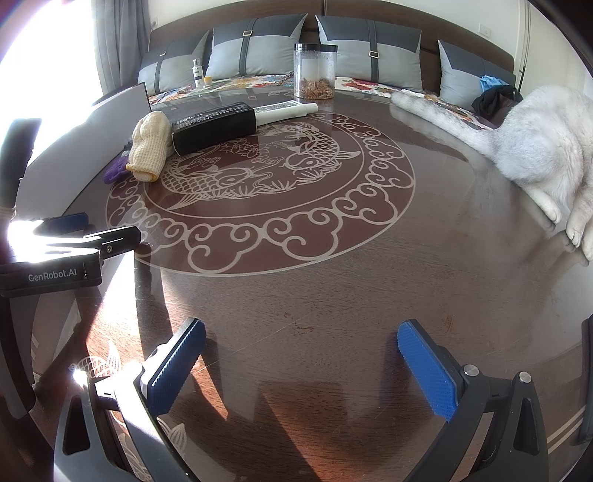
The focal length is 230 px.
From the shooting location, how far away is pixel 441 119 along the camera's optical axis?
1.009ft

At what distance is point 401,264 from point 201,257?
132 millimetres

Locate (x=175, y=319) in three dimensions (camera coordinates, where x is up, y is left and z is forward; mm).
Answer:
(-38, 73, 116)

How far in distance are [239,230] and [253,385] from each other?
10.2 cm

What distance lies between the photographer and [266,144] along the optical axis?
0.237m

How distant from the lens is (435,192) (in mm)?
189

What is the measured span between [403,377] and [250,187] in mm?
178

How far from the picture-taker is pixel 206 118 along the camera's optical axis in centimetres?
22.3

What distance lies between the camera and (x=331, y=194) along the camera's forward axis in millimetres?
181

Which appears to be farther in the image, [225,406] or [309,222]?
[309,222]

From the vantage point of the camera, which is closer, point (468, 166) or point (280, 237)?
point (280, 237)

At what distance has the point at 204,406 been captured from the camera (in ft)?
0.290

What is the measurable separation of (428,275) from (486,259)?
68 mm

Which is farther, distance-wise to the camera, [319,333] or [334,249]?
[334,249]

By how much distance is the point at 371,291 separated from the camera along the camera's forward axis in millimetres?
128

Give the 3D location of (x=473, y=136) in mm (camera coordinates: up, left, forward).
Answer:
(204, -301, 270)

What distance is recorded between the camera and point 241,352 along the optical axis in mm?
107
